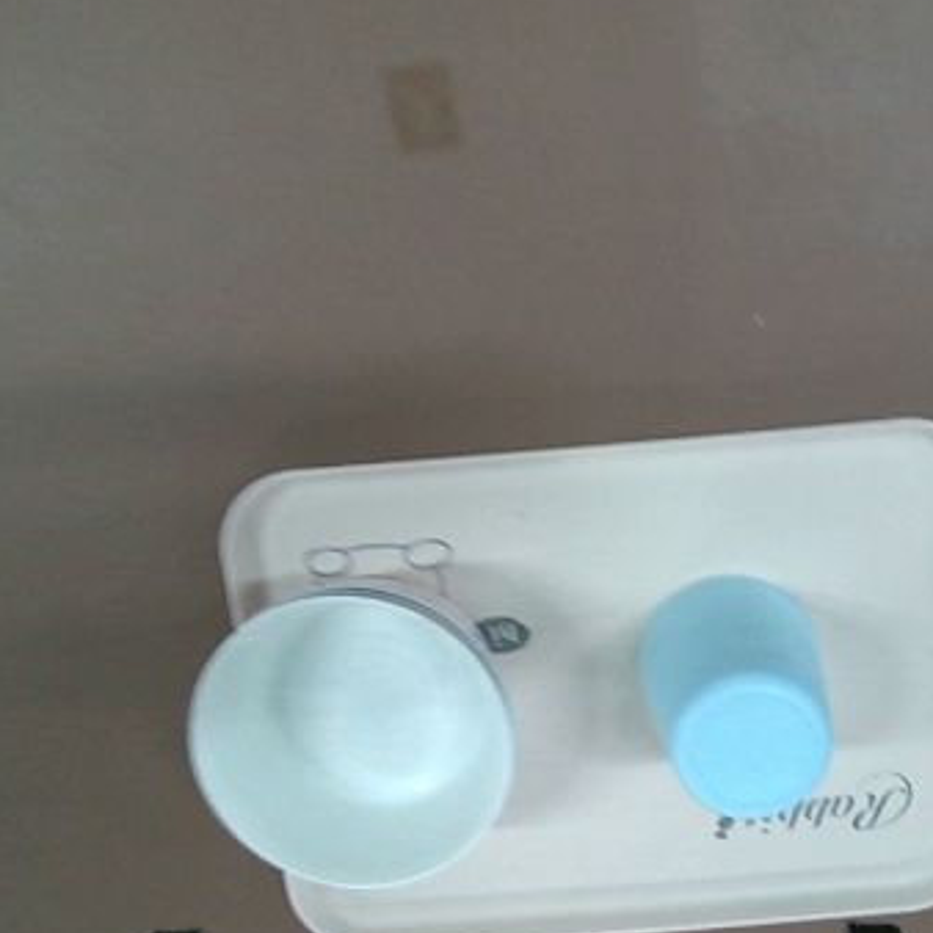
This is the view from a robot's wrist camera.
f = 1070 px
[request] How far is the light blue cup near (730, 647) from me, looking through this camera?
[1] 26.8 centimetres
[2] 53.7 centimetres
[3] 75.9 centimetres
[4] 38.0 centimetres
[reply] [4] 38.0 centimetres
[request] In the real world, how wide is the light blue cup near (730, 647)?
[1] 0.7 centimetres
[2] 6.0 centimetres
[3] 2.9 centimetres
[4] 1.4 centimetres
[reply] [2] 6.0 centimetres
